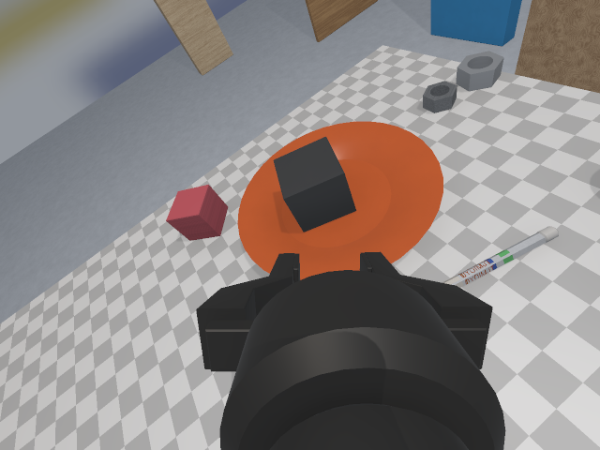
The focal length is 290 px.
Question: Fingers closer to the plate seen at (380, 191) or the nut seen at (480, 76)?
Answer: The plate.

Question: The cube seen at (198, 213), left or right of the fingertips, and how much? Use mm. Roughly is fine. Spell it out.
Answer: Left one hundred seven millimetres.

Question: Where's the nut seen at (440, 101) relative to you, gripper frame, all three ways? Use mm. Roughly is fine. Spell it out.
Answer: Right one hundred seven millimetres, up ninety-nine millimetres, forward one hundred forty-six millimetres.

